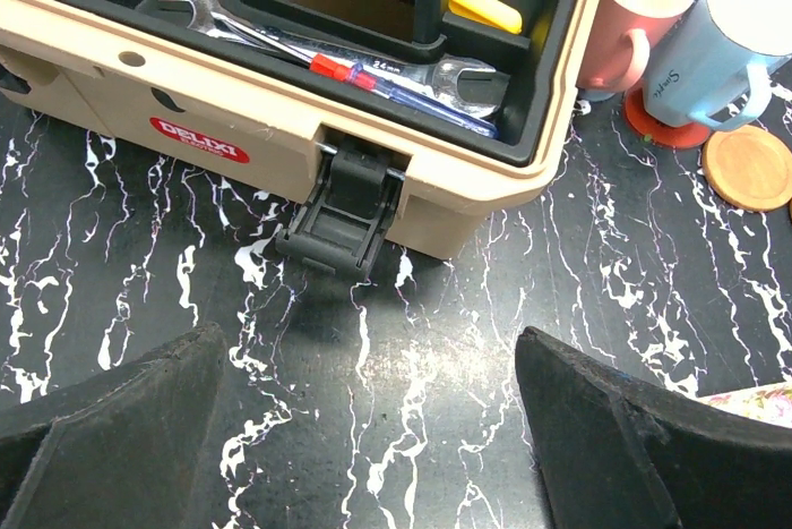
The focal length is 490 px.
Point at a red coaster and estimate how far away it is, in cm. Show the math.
Location: (687, 136)
Endpoints: (623, 101), (697, 146)
Span in pixels = √((697 − 623)² + (146 − 101)²) = 87 px
Physical span ≈ 8.1 cm
Distance from the camera = focal length × physical span ÷ span in pixels = 490 × 8.1 ÷ 87 = 45.6 cm
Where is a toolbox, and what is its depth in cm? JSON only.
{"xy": [394, 176], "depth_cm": 26.1}
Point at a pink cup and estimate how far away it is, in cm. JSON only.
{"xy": [620, 44], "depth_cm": 39.4}
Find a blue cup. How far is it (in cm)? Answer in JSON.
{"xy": [733, 40], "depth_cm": 35.7}
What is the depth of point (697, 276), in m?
0.424
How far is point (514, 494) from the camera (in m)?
0.362
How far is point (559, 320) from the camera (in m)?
0.404
